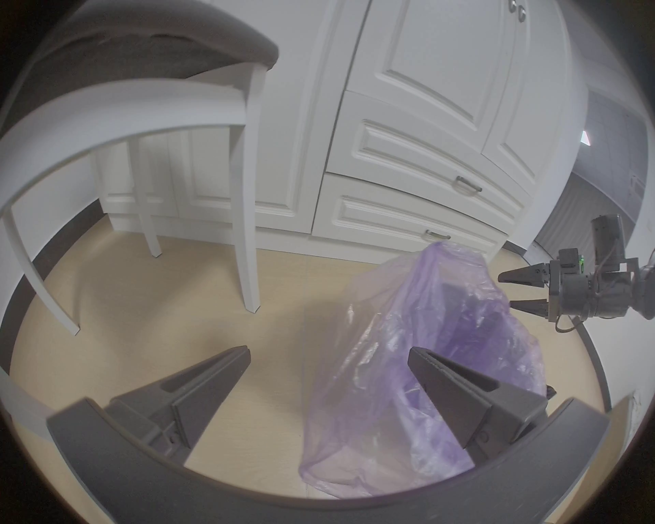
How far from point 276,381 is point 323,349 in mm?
113

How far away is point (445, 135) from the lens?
0.318 m

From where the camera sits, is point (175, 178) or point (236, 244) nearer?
point (236, 244)

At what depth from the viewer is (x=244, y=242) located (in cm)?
24.9

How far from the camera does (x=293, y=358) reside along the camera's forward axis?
1.038ft

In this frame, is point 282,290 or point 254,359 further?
point 282,290

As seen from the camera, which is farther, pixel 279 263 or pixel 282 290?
pixel 279 263

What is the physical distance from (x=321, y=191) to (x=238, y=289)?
0.317 m

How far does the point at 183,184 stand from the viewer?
1.192ft

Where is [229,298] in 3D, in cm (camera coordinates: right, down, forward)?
(-23.1, 8.4, 38.0)

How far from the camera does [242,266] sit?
284 millimetres

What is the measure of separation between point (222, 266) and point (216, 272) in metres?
0.027

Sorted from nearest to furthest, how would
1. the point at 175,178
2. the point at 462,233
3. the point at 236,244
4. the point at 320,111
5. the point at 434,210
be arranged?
the point at 236,244 < the point at 320,111 < the point at 175,178 < the point at 434,210 < the point at 462,233

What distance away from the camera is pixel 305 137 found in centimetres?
33.0

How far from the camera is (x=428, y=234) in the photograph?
20.00 inches

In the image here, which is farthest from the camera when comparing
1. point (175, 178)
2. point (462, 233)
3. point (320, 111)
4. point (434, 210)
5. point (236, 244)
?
point (462, 233)

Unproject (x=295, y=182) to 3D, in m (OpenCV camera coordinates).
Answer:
(-0.076, -0.192, 0.398)

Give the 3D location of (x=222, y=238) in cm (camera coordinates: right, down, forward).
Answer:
(-32.7, -7.6, 49.8)

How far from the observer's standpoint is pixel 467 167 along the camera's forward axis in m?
0.364

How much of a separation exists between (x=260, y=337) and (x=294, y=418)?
0.547 ft

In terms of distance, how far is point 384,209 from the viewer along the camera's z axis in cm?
46.2

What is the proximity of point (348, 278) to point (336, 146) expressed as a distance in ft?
1.164

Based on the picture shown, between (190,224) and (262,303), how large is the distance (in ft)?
1.131
